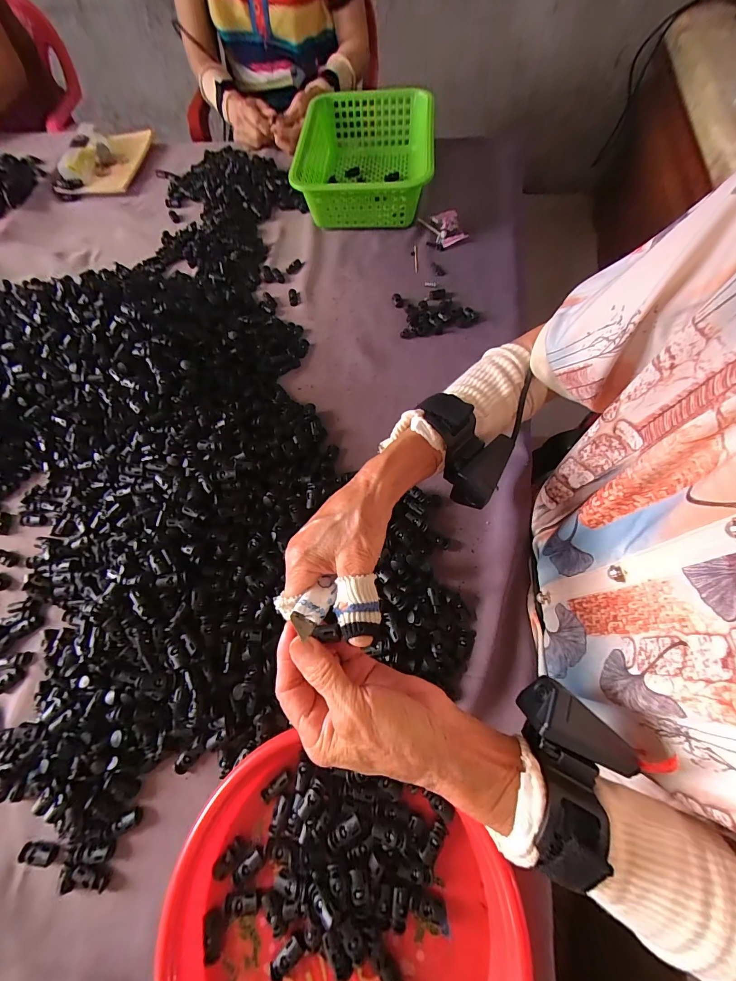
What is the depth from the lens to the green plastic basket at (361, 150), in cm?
61.8
